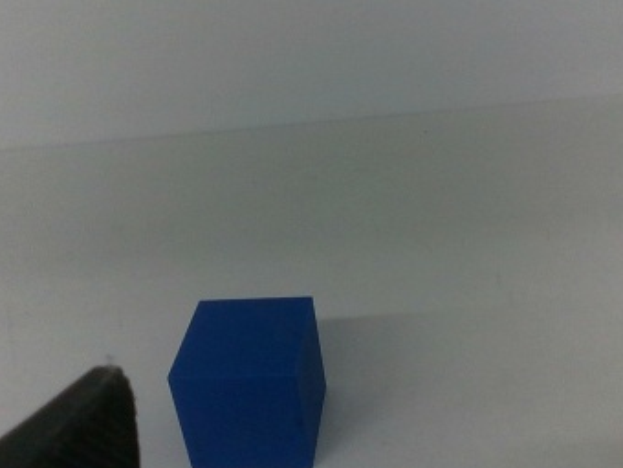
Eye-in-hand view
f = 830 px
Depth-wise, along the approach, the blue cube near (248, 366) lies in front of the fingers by 171 millimeters.
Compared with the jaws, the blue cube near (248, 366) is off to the left.
